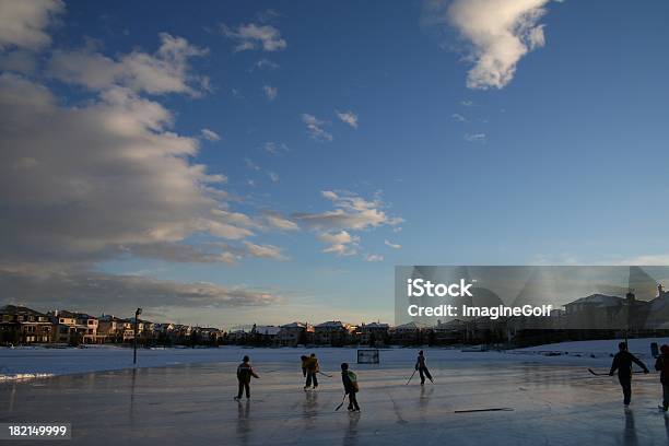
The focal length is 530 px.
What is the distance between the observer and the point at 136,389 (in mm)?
19344

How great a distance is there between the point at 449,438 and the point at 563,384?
46.6 feet

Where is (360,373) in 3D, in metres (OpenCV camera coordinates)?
(1.44, 8.43, 29.88)

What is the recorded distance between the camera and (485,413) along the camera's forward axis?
13117 millimetres

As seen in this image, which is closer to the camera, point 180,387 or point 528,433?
point 528,433

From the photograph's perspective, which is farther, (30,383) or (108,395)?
(30,383)

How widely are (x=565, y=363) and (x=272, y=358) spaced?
2885cm

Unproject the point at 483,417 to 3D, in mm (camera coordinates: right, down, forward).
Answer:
(3519, 4576, 12555)

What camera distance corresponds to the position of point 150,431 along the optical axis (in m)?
10.6

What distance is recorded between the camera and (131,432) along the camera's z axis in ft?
34.6

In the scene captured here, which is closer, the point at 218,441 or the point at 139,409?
the point at 218,441

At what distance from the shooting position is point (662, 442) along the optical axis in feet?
30.6

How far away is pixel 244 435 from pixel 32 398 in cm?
949

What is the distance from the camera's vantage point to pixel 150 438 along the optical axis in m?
9.85

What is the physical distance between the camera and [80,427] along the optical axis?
1098 cm

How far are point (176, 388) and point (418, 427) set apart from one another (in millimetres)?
11974

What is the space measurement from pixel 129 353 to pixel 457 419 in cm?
5886

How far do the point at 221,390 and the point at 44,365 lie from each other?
20917 millimetres

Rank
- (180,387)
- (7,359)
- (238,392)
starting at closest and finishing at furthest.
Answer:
(238,392)
(180,387)
(7,359)

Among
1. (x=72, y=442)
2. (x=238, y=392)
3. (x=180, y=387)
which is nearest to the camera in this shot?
(x=72, y=442)

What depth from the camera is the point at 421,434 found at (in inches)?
407

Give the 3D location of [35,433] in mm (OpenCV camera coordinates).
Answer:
(-5805, 4086, 10336)

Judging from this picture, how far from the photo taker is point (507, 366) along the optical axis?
36.8 m
